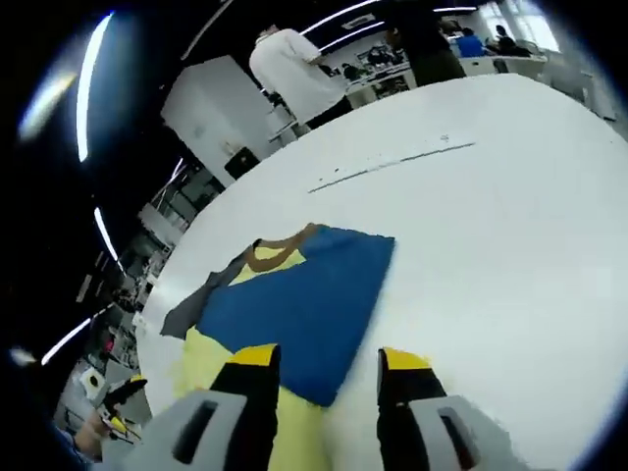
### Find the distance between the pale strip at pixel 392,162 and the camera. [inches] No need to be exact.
11

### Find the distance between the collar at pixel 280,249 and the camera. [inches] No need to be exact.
11

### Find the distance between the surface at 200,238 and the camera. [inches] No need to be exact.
31

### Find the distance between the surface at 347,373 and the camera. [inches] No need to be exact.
5

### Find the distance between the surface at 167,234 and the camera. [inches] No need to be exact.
167

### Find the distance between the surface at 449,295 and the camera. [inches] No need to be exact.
5

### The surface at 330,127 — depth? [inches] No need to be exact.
29

